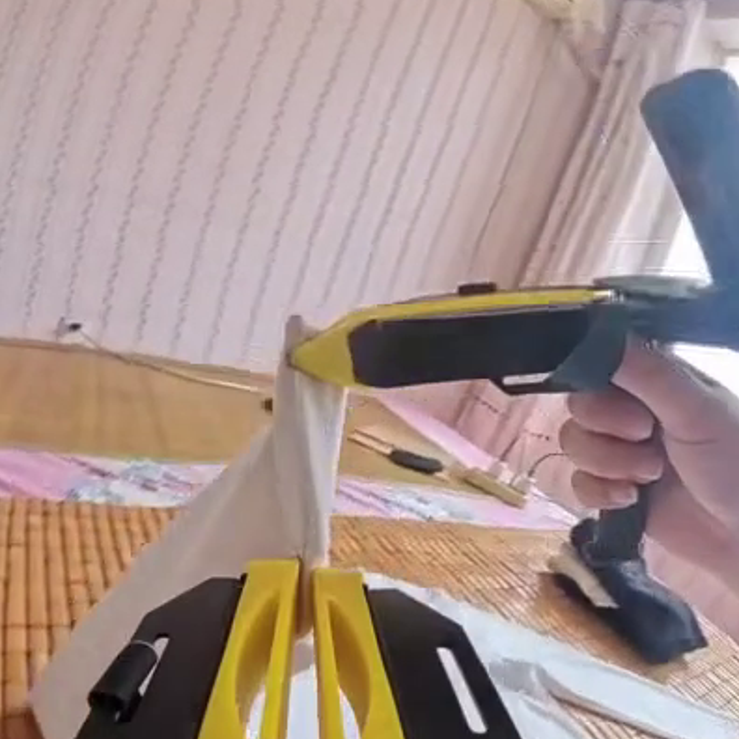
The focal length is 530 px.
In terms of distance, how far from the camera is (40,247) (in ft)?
5.052

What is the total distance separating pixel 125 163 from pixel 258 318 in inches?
28.98

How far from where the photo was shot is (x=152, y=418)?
1.257m

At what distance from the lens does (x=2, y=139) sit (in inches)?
53.76

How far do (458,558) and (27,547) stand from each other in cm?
81.9

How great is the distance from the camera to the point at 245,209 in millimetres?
1852

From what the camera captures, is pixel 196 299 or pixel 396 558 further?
pixel 196 299

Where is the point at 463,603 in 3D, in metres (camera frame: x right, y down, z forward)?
(0.177, 0.406, 0.867)

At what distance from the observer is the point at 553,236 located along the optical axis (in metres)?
2.469

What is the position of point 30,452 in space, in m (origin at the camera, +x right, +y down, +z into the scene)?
(-0.656, 0.120, 0.892)

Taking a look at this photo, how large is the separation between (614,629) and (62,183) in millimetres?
1958

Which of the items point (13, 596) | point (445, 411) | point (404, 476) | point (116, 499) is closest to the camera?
point (13, 596)

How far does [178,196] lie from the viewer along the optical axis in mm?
1722

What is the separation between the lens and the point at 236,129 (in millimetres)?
1739

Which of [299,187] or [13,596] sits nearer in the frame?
[13,596]

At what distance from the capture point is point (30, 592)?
52.4 centimetres

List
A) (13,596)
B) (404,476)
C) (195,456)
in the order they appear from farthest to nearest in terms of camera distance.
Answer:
(404,476) → (195,456) → (13,596)

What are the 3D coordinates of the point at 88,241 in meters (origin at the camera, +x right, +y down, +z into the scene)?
(-0.892, -0.477, 1.619)

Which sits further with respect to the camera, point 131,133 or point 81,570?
point 131,133

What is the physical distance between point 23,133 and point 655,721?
7.092 ft

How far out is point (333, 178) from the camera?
1.971m

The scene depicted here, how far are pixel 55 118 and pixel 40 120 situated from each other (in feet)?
0.151

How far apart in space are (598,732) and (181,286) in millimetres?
1776
